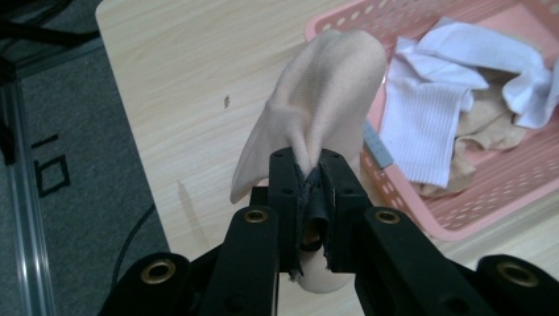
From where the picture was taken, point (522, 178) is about 9.9 in away.
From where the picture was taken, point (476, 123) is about 10.8 in away.
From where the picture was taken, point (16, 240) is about 36.7 in away.
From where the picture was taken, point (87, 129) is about 40.8 in away.
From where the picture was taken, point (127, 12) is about 14.7 in away.
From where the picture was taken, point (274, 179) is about 3.5 in away.
